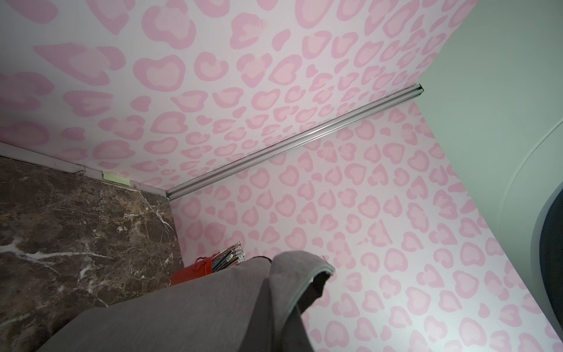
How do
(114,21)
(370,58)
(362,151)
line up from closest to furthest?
(114,21) → (370,58) → (362,151)

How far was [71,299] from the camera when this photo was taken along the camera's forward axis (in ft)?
0.97

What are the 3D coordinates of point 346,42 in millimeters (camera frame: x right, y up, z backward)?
(149, 262, -413)

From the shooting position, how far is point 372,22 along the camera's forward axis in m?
0.40

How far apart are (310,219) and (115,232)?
20.51 inches

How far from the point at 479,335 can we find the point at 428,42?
0.79 meters

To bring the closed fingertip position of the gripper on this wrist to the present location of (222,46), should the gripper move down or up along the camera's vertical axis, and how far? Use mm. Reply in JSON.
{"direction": "up", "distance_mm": 241}

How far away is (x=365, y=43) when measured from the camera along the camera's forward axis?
44.0 centimetres

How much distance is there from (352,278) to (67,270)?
0.67 metres

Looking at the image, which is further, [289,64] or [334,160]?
[334,160]

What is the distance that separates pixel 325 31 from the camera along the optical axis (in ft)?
1.21

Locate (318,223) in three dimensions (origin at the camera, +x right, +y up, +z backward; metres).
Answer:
(0.146, -0.152, -0.666)

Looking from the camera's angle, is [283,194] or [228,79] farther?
[283,194]

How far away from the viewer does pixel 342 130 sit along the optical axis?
72.4 cm

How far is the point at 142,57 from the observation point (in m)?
0.28

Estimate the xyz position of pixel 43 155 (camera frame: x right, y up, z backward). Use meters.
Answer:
(-0.402, 0.033, -0.340)

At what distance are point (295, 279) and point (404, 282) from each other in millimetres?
715

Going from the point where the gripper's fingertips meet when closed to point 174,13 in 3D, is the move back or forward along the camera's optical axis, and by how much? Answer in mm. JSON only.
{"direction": "forward", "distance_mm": 152}

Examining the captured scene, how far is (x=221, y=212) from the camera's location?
69.1 centimetres

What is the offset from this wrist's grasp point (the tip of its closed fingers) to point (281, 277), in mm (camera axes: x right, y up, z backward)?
(3, 10, 11)

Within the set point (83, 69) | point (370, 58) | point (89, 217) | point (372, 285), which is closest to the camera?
point (83, 69)

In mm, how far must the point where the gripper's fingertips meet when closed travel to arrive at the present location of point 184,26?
317

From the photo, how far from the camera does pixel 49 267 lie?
0.28 metres

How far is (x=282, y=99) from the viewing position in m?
0.49

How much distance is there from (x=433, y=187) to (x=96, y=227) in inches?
36.42

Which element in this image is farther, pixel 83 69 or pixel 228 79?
pixel 228 79

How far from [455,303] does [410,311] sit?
0.444ft
